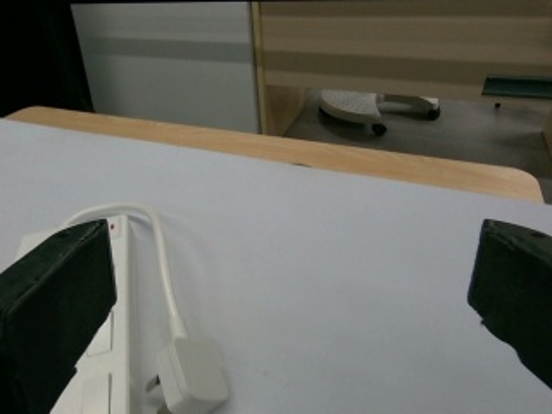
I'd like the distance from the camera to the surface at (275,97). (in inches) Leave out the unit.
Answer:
65.3
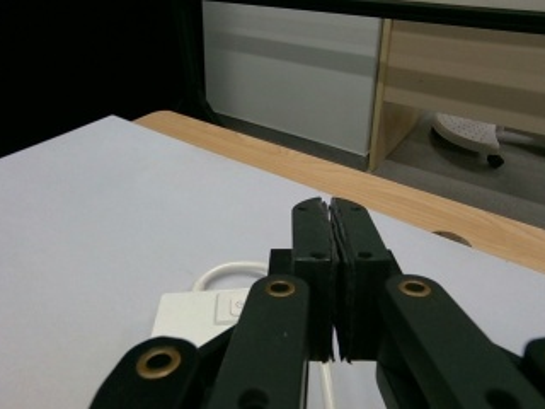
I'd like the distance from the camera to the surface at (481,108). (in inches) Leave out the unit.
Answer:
48.8
